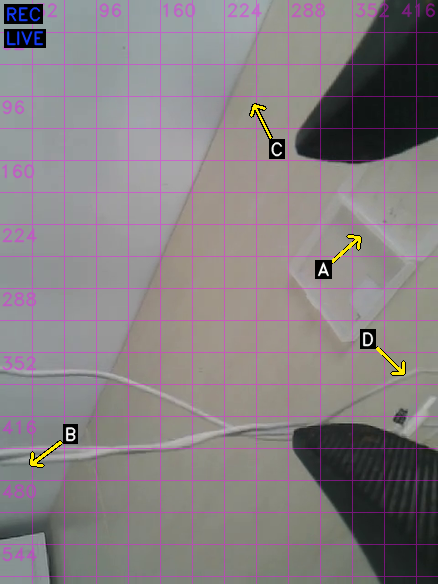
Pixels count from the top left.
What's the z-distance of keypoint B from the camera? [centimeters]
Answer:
104.3 centimeters
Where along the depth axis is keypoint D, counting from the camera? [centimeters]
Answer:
37.1 centimeters
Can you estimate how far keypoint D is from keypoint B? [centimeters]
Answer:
93.2 centimeters
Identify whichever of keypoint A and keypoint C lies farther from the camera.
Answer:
Keypoint C
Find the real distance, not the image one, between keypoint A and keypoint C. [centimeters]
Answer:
26.1 centimeters
